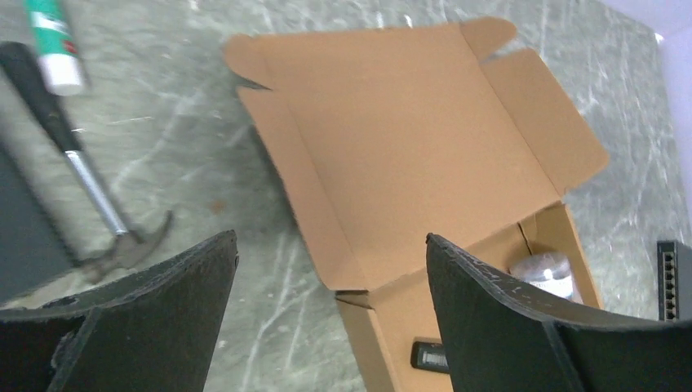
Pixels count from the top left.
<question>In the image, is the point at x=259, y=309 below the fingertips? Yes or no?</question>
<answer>Yes.</answer>
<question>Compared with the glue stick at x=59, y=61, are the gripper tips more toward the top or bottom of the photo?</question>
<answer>Bottom.</answer>
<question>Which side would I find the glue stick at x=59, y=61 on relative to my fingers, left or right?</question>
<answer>Left.</answer>
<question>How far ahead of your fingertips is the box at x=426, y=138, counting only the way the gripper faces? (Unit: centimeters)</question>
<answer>17.5 cm.</answer>
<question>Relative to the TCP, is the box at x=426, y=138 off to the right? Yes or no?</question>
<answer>Yes.</answer>
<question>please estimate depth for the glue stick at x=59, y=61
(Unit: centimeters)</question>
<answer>23.0 cm.</answer>
